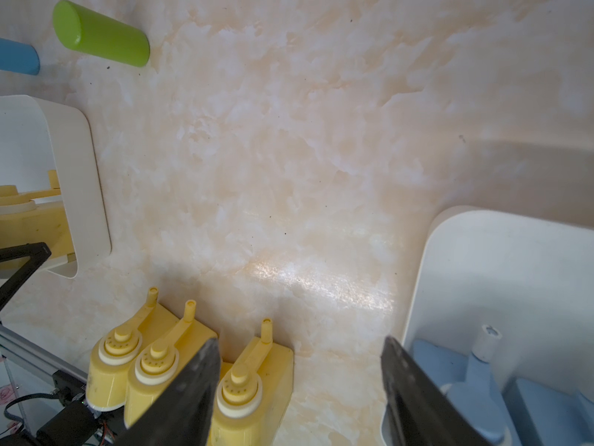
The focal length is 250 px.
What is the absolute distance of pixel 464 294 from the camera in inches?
7.06

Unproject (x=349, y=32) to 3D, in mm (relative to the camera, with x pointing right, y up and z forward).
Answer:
(36, 121, 165)

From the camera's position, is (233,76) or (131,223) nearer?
(233,76)

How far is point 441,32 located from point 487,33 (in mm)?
24

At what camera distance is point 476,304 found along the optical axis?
0.585ft

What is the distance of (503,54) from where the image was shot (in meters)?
0.140

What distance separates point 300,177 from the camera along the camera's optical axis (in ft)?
0.671

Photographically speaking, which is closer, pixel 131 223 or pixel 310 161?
pixel 310 161

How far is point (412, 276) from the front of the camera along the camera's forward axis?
0.631 feet

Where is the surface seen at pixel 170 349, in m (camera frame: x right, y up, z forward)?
(-0.116, -0.108, 0.233)

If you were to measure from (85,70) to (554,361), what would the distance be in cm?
47.3

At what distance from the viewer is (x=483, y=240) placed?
0.546 feet

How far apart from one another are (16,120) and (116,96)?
0.617 feet

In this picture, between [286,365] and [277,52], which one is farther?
[286,365]

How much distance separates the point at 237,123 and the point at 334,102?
85 mm

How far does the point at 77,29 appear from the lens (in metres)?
0.177

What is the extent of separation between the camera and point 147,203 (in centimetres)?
27.6

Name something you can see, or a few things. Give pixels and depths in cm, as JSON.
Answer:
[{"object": "yellow sharpeners", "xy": [153, 371], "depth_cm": 22.0}]
